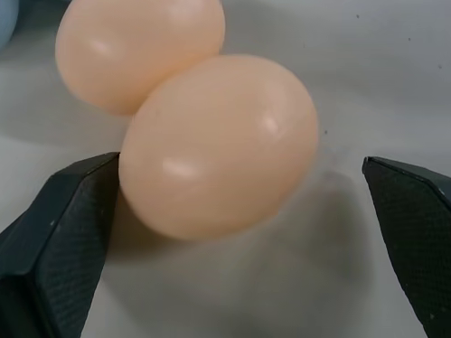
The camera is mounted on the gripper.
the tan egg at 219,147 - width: 2 inches.
